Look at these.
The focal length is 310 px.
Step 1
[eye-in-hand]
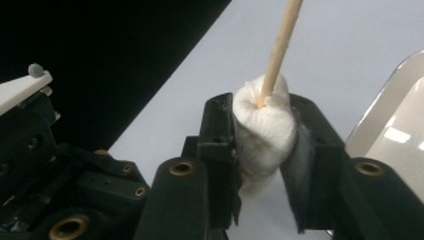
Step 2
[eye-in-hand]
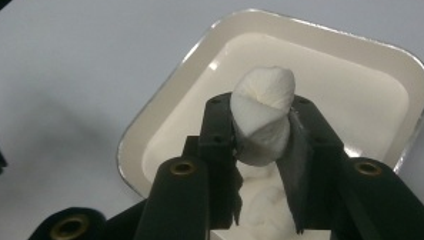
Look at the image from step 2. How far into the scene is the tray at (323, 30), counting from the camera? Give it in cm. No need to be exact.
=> About 19 cm
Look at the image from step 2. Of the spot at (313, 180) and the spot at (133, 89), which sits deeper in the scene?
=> The spot at (133, 89)
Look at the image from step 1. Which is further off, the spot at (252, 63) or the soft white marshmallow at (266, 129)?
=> The spot at (252, 63)
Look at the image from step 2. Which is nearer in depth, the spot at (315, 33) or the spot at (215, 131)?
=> The spot at (215, 131)
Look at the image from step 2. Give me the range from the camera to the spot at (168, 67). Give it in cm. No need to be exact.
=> About 25 cm
